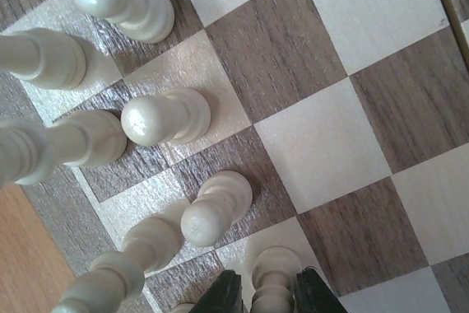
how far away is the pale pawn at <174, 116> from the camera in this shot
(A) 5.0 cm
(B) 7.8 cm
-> (B)
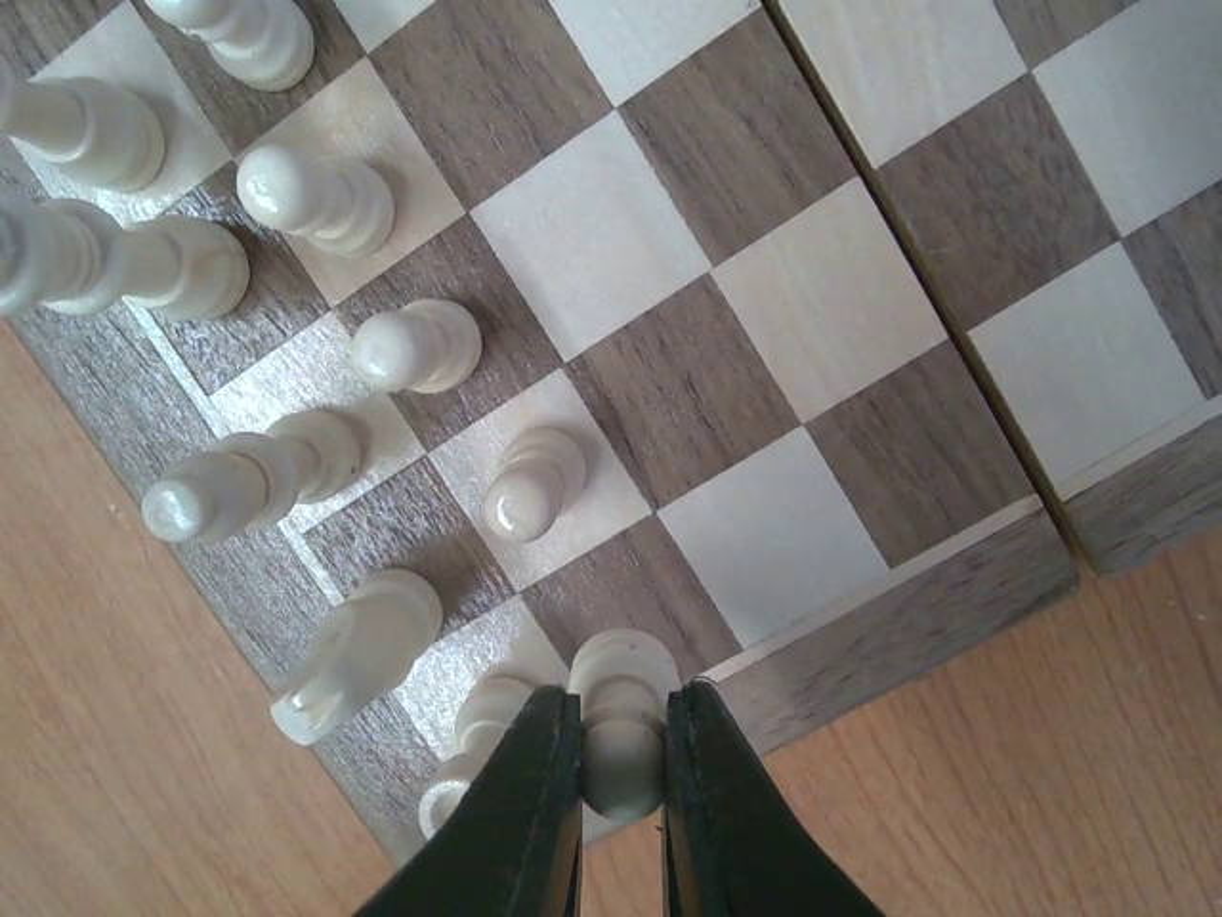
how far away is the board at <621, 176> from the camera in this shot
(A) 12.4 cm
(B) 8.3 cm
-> (A)
